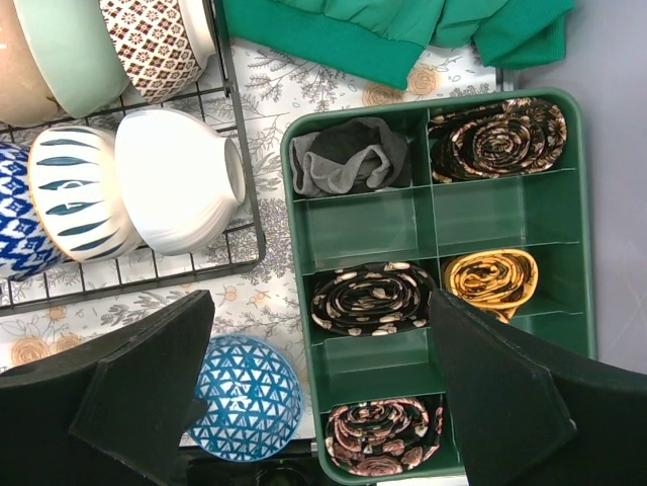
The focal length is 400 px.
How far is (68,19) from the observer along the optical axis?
0.874ft

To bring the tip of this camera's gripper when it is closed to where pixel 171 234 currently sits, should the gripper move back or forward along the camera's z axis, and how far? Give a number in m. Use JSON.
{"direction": "forward", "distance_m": 0.136}

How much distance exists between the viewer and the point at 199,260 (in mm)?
397

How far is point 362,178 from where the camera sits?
0.339 meters

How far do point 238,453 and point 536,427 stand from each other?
33.9cm

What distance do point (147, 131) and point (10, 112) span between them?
11.9 centimetres

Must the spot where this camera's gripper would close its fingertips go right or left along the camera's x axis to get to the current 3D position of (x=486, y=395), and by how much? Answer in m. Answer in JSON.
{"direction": "right", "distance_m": 0.041}

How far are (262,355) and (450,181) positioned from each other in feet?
0.752

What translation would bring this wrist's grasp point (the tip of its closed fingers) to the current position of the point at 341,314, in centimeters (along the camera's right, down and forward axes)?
(1.7, 4.1, 20.7)

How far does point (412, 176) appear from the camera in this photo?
36.9cm

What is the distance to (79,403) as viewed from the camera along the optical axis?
0.069m

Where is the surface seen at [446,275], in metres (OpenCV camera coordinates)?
(0.103, 0.024, 0.333)

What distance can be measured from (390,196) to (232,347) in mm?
206

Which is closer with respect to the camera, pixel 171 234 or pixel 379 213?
pixel 171 234

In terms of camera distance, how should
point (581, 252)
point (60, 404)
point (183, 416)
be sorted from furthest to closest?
point (581, 252) > point (183, 416) > point (60, 404)

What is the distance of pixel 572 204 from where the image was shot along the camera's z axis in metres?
0.322

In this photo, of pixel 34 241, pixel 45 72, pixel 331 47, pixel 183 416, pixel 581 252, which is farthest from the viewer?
pixel 331 47

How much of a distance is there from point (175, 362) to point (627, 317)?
32.5cm

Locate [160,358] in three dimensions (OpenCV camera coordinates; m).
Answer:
(-0.042, 0.029, 0.102)

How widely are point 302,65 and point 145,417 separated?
1.174 ft

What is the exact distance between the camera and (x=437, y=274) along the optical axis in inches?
13.16

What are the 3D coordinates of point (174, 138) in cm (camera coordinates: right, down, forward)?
(-10.6, -7.7, 28.0)

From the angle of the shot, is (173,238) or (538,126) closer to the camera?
(173,238)

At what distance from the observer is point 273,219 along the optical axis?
1.293 feet

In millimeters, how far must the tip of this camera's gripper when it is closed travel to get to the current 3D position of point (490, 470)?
77

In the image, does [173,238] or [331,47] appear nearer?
[173,238]

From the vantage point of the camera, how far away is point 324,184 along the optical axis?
332mm
